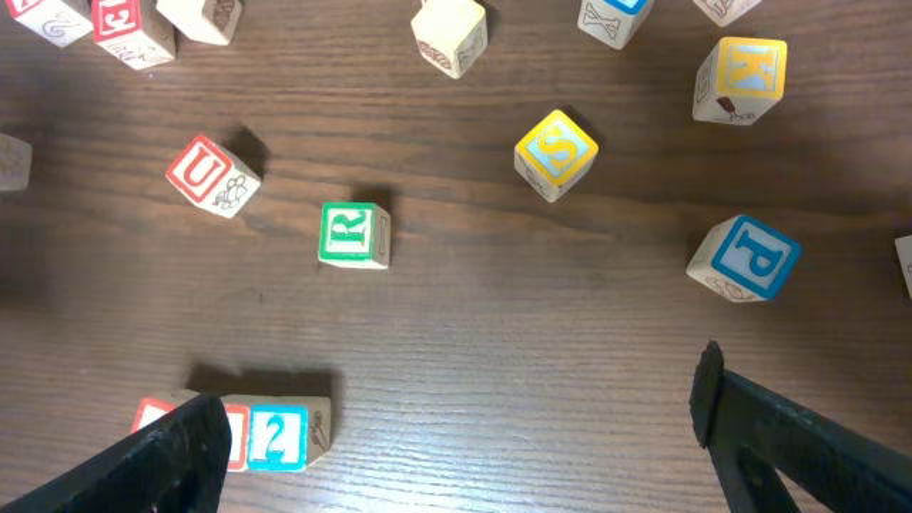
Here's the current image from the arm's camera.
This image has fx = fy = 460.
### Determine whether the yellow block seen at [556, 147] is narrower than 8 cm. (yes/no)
yes

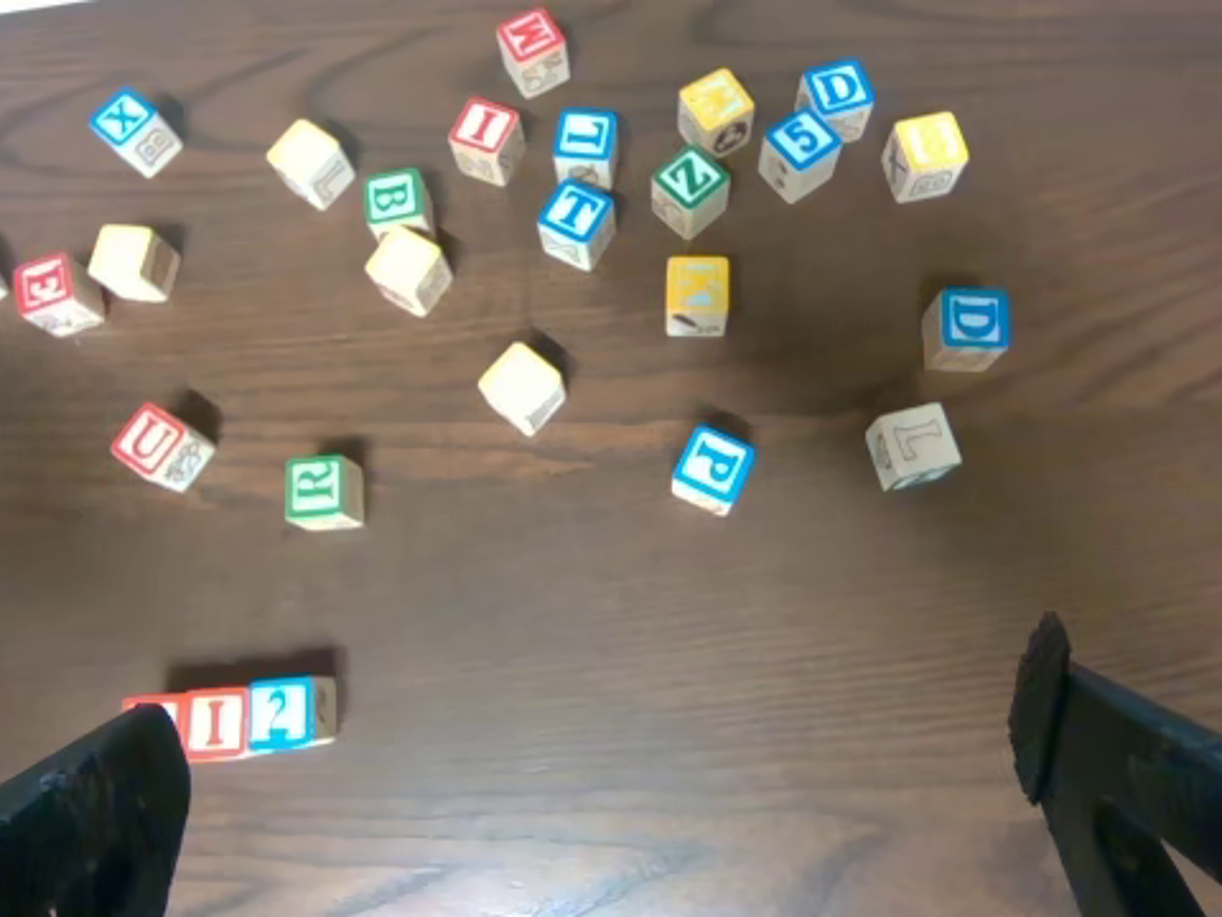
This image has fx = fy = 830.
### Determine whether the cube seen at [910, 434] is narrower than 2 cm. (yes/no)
no

